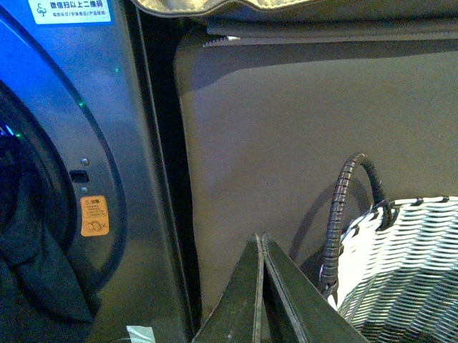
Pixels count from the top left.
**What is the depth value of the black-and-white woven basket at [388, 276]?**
About 405 mm.

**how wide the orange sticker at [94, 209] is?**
About 34 mm.

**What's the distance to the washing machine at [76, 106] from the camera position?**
About 279 mm.

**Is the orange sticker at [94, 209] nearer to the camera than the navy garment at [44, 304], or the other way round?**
The orange sticker.

